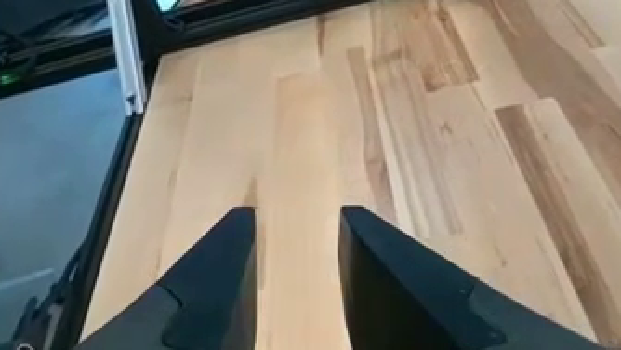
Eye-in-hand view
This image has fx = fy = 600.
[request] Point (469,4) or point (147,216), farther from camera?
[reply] point (469,4)
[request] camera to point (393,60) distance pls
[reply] about 569mm
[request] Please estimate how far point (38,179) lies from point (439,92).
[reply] about 2014mm
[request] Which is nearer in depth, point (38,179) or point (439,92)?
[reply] point (439,92)
